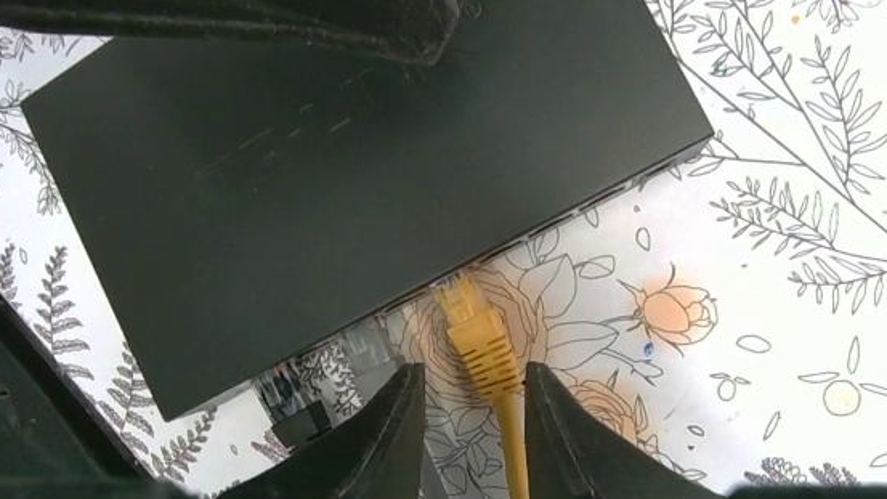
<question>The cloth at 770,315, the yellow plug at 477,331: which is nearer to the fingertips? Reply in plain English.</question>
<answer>Pretty sure it's the yellow plug.</answer>
